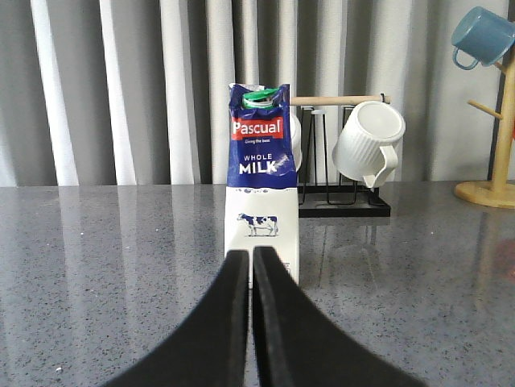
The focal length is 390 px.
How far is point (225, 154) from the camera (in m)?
0.77
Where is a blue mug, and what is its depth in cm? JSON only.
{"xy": [482, 34], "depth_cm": 60.9}
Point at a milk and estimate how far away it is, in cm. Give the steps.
Location: (259, 184)
Endpoints: (227, 183), (297, 183)
Span in pixels = 297 - 227 = 70 px
Real span ≈ 6.5 cm
Depth = focal length * real span / span in pixels = 390 * 6.5 / 70 = 36.2 cm
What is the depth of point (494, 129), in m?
0.77
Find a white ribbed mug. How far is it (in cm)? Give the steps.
Location: (369, 143)
Endpoints: (354, 180), (389, 105)
Span in pixels = sqrt((389 - 354)^2 + (180 - 105)^2) = 83 px
Real span ≈ 11.8 cm
Depth = focal length * real span / span in pixels = 390 * 11.8 / 83 = 55.4 cm
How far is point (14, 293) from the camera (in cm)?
40.4
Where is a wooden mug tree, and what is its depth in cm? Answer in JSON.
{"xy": [500, 154], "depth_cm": 66.0}
